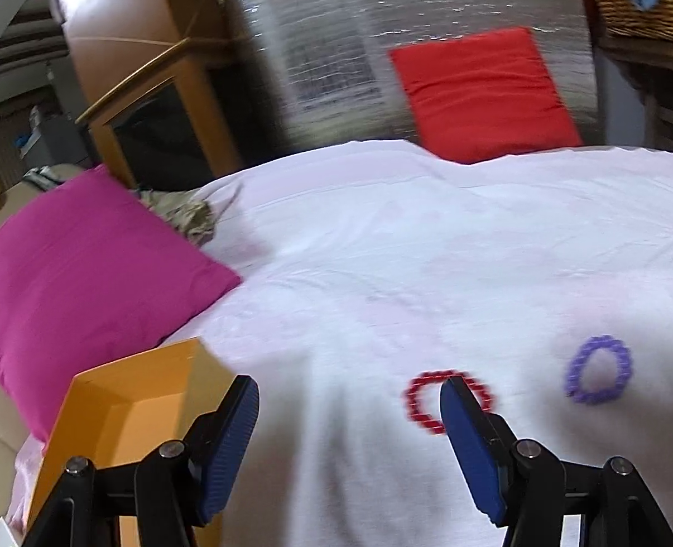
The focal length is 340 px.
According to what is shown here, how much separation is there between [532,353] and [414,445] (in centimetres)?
11.4

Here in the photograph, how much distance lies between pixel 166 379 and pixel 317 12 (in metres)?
0.943

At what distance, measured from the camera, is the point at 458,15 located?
690 mm

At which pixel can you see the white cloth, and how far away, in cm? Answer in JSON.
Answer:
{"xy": [402, 273], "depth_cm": 36.1}

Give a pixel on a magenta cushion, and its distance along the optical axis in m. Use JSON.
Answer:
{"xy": [79, 279], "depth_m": 0.347}

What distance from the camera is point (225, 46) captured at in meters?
0.796

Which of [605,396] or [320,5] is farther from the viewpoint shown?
[320,5]

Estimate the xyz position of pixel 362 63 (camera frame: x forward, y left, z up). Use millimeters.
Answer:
(829, -68, 589)

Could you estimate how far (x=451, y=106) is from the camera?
699 millimetres

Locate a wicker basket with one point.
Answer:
(670, 5)

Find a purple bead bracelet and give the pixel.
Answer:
(597, 369)

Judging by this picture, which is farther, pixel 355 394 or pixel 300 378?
pixel 300 378

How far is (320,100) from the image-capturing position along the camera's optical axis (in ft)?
3.008

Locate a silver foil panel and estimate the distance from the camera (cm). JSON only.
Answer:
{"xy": [347, 9], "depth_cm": 72.7}

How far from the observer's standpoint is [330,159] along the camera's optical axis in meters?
0.607

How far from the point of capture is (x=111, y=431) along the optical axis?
28.4 centimetres

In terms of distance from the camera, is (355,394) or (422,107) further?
(422,107)

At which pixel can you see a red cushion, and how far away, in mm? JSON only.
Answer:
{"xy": [481, 89], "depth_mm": 678}

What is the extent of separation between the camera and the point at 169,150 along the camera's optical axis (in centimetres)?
83.1

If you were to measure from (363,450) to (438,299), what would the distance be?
0.516 ft

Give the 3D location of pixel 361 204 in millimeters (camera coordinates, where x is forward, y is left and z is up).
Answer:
(523, -38, 108)

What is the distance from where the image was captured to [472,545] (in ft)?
0.429

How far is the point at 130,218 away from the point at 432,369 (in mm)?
460
